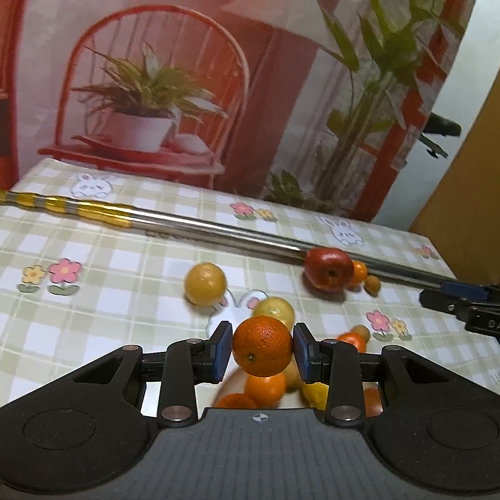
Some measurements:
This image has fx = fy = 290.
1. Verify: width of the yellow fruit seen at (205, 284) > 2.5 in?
Nope.
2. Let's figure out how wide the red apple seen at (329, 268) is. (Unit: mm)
63 mm.
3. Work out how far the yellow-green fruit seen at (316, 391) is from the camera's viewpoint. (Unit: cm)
21.9 cm.
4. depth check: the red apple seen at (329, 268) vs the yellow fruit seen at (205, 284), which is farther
The red apple.
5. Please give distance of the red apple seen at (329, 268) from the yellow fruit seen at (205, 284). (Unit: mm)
154 mm.
